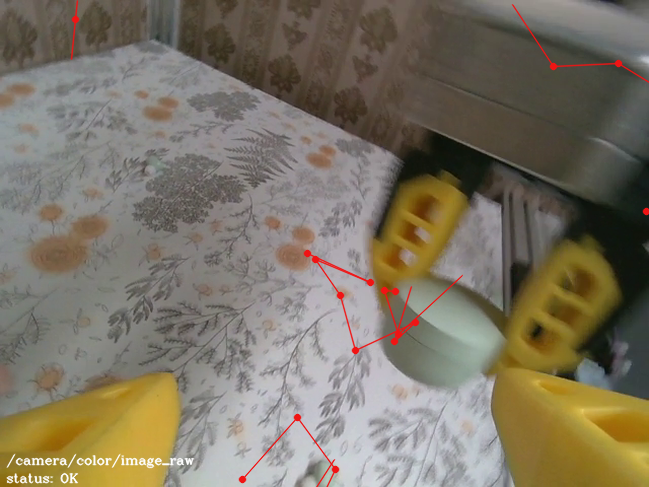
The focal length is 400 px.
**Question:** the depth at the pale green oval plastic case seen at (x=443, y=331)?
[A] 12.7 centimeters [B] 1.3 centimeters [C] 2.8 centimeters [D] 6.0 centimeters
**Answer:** A

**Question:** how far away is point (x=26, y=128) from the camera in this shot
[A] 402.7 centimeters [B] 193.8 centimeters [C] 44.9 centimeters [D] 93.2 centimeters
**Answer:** C

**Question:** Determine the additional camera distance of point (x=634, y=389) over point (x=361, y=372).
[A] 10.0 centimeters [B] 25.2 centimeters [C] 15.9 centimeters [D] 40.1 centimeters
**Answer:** A

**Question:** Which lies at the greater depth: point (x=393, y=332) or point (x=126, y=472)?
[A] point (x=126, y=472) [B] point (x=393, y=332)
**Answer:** B

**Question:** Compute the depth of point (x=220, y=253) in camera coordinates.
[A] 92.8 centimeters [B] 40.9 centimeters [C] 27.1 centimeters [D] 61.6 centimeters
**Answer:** B

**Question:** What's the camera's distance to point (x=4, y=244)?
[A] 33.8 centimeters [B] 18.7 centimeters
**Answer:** A

